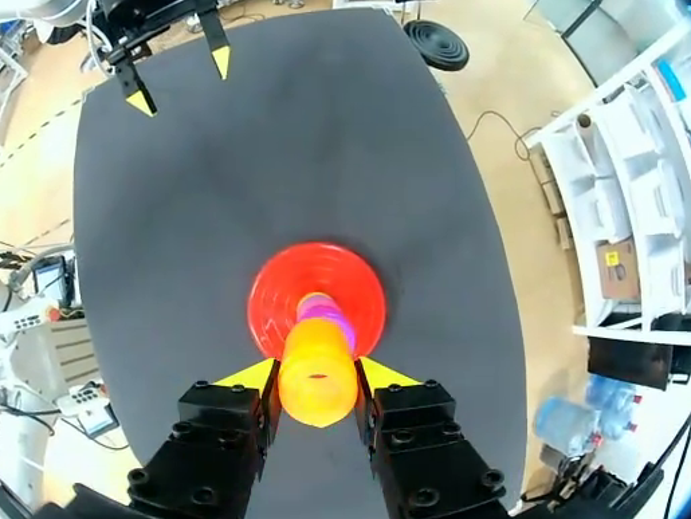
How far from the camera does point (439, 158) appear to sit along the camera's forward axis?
0.39m

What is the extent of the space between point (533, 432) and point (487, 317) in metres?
1.47

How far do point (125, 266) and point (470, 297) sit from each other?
0.51m

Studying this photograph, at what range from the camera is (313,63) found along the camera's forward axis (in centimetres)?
38.7

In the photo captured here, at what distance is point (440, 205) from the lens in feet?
1.26

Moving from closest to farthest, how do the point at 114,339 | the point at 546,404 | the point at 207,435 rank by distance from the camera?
the point at 207,435 < the point at 114,339 < the point at 546,404

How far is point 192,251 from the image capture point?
342 mm

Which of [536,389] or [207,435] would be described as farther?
[536,389]

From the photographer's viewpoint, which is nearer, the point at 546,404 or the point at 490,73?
the point at 546,404

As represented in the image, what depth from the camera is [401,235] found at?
1.223ft

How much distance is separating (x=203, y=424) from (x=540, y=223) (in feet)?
5.20

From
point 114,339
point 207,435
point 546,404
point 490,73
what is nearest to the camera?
point 207,435

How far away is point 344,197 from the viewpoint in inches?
14.56

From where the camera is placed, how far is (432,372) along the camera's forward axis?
14.18 inches

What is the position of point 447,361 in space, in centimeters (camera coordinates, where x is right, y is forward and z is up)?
(14.5, 36.4, -14.3)

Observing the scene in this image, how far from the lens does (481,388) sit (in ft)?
1.20

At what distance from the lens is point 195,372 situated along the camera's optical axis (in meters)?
0.33

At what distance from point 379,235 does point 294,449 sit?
1.055 ft

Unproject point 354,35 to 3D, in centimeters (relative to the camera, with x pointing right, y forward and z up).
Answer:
(2.5, 40.1, 41.0)

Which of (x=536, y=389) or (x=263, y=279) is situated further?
(x=536, y=389)

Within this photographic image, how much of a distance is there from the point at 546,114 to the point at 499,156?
661 mm

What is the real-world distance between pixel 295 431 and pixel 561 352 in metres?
1.56

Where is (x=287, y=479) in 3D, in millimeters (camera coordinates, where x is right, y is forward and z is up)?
(-79, 320, -326)
